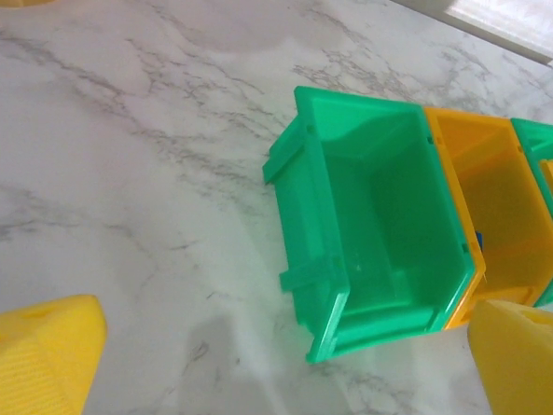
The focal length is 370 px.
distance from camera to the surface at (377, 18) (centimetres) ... 46
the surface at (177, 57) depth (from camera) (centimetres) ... 31
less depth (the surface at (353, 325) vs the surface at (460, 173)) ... surface at (353, 325)
